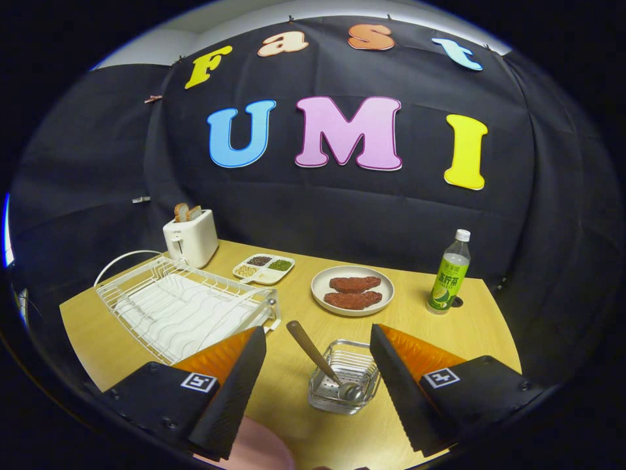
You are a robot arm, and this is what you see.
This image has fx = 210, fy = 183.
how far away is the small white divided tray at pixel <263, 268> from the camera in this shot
22.6 inches
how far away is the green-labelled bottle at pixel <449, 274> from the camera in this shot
14.0 inches
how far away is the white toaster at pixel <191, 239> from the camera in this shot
21.5 inches
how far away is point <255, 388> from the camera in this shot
8.9 inches
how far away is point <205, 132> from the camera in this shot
28.6 inches
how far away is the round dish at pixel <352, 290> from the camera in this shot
18.9 inches
